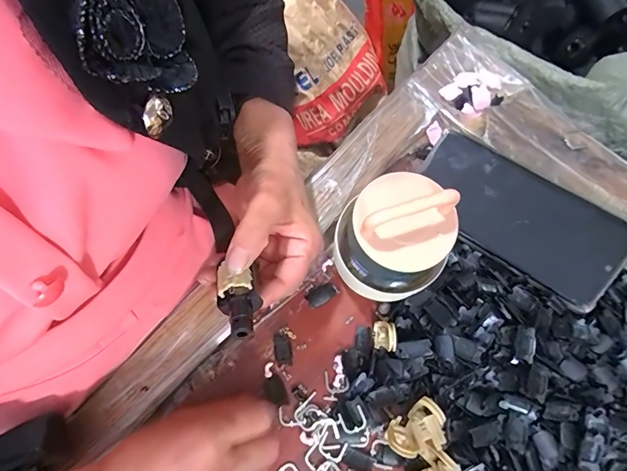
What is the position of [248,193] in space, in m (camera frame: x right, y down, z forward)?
(-0.044, -0.028, 0.250)

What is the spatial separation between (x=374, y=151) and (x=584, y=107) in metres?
0.218

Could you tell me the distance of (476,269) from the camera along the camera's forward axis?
0.302 metres

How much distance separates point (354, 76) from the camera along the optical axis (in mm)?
746

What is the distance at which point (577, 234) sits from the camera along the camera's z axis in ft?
0.921

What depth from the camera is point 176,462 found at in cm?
22.1

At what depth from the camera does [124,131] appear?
0.166 meters

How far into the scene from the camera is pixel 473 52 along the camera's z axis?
0.352 m

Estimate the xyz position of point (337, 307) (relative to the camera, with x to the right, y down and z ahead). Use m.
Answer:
(0.020, 0.059, 0.309)

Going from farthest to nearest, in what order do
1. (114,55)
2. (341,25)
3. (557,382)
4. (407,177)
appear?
1. (341,25)
2. (557,382)
3. (407,177)
4. (114,55)

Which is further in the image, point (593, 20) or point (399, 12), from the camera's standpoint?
point (399, 12)

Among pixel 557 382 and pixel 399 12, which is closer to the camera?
pixel 557 382

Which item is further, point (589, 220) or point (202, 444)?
point (589, 220)

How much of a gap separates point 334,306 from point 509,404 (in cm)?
14.2

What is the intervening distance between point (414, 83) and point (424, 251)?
0.206 metres

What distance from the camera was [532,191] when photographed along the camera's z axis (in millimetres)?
290

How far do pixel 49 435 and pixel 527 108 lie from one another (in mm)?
442

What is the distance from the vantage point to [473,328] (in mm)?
278

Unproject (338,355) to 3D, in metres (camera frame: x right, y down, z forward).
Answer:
(0.020, 0.095, 0.297)

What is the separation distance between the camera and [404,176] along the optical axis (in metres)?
0.222

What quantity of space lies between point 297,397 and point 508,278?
7.48 inches

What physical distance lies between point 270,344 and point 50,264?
17.9 centimetres

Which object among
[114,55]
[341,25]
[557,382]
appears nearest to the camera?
[114,55]
